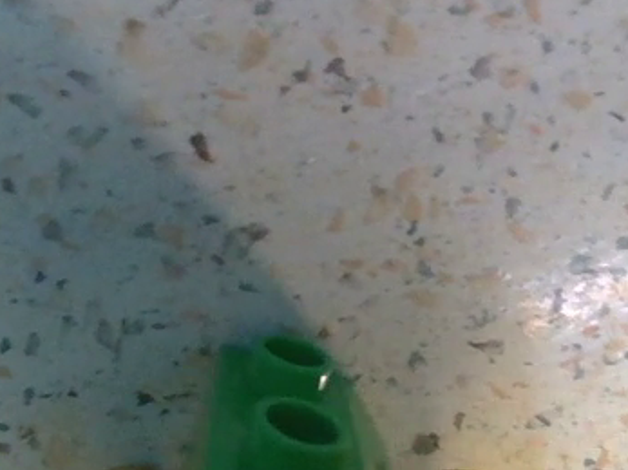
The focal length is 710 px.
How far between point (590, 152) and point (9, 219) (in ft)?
0.23

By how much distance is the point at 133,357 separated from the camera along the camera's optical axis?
8.6cm

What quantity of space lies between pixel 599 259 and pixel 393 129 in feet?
0.10

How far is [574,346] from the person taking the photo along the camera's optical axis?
91 mm

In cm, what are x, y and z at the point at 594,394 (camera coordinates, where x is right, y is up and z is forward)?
(3.7, -2.1, 9.3)

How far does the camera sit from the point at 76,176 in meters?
0.08

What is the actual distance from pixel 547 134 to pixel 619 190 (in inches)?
0.46

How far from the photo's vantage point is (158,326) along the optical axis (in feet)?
0.28

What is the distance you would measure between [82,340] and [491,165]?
54 mm

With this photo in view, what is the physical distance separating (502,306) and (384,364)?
0.054ft

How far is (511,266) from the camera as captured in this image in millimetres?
87

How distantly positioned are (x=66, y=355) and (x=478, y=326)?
5.2cm

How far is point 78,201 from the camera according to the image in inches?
3.19

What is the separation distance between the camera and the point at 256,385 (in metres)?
0.08

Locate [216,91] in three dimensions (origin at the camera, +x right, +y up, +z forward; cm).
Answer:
(-1.1, 1.6, 7.9)

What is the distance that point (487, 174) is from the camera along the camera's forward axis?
0.277 feet

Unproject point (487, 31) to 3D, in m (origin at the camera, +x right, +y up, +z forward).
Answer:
(0.019, 0.023, 0.080)

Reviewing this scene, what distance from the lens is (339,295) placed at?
3.41 inches
